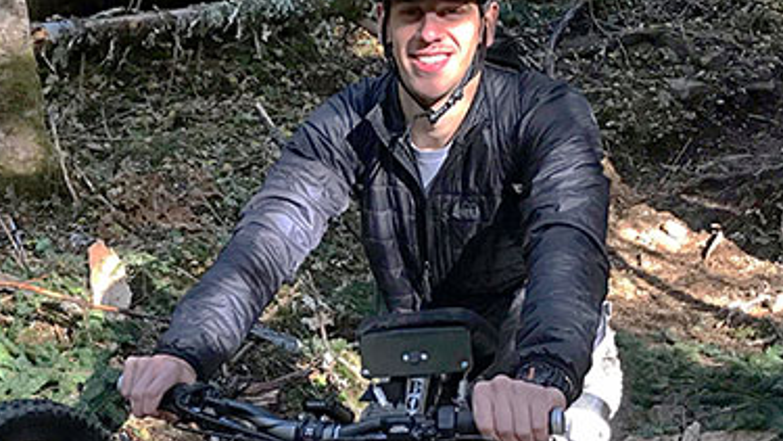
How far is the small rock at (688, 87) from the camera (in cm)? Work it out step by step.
Opposite edges: (667, 91), (709, 85)
Physical size ~ 36.3 cm
Apparent size = sqrt((709 - 667)**2 + (91 - 85)**2) = 42 px
Focal length ~ 1280 px
Depth = focal length * physical size / apparent size = 1280 * 36.3 / 42 = 1106.3 cm
